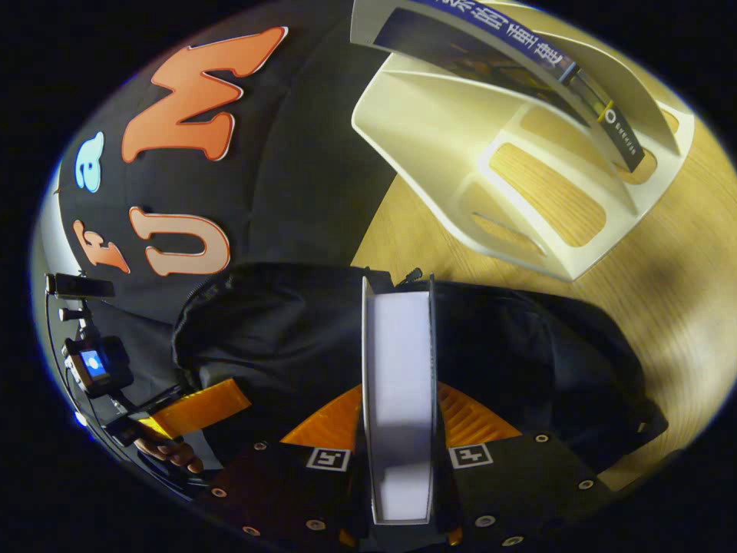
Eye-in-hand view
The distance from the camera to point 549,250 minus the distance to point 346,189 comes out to -14.2 inches.
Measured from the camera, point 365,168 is 19.4 inches away.
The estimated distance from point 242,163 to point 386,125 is 13.1 inches.
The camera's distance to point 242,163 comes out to 15.7 inches.
